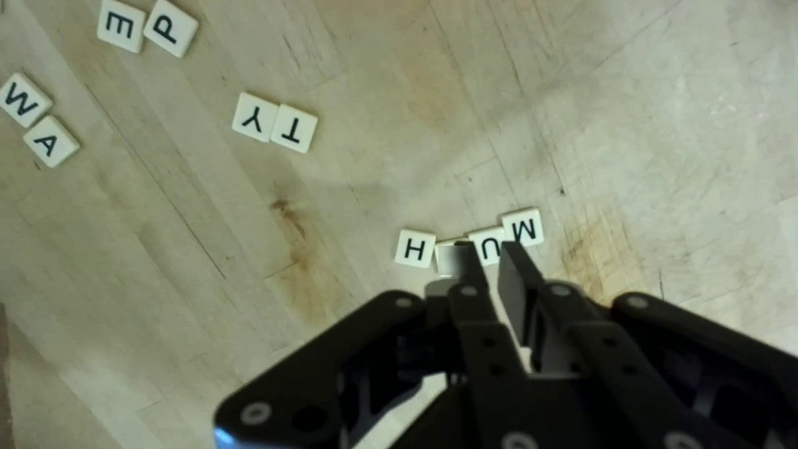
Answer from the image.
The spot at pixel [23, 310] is 0cm above the work surface.
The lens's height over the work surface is 23cm.
